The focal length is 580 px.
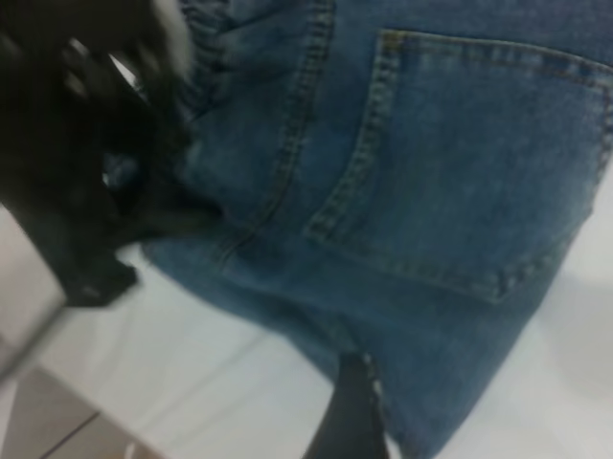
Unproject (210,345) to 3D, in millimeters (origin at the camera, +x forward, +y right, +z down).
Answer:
(391, -61, 75)

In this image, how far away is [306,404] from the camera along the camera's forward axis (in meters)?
0.358

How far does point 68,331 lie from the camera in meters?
0.459

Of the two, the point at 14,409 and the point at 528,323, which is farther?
the point at 14,409

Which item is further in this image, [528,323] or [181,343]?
[181,343]

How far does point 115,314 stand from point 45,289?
0.077 m

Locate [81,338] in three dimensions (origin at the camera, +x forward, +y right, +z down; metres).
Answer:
(0.452, -0.169, 0.081)

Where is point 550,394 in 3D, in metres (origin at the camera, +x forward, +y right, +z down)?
(0.296, 0.125, 0.081)

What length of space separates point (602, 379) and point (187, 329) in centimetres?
25.2

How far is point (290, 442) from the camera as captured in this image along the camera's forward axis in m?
0.369

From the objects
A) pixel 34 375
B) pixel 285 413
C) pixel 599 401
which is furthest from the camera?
pixel 34 375

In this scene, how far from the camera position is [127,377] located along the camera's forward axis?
0.431 m

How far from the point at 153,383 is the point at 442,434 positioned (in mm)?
210

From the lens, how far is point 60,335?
1.520 ft

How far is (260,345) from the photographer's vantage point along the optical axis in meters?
0.376

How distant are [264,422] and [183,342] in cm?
7.8

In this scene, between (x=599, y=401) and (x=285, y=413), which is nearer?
(x=599, y=401)

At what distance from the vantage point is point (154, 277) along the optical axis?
0.415 m

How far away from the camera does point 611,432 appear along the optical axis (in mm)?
284

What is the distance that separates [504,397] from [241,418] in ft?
0.555

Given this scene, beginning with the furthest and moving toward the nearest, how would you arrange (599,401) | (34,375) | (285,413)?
(34,375) → (285,413) → (599,401)

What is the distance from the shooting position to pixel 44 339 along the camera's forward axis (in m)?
0.472

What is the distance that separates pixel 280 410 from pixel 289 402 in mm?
11
